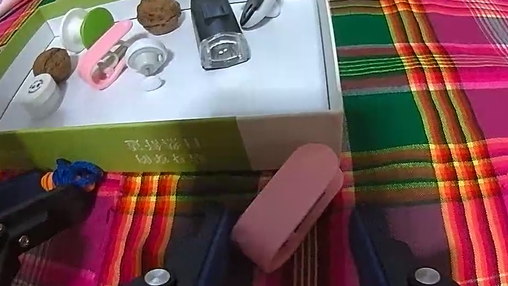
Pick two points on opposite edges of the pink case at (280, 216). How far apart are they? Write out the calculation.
Actual size ≈ 4.7 cm
Opposite edges: (248, 258), (333, 150)
Size in the image = sqrt((333 - 248)^2 + (258 - 150)^2) = 137 px
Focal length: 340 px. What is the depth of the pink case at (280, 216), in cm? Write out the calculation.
Distance from the camera = focal length * actual size / size in the image = 340 * 4.7 / 137 = 11.7 cm
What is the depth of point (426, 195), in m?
0.13
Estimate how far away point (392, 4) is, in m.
0.22
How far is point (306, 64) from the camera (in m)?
0.18
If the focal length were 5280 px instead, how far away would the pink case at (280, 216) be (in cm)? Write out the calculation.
Distance from the camera = focal length * actual size / size in the image = 5280 * 4.7 / 137 = 181.1 cm
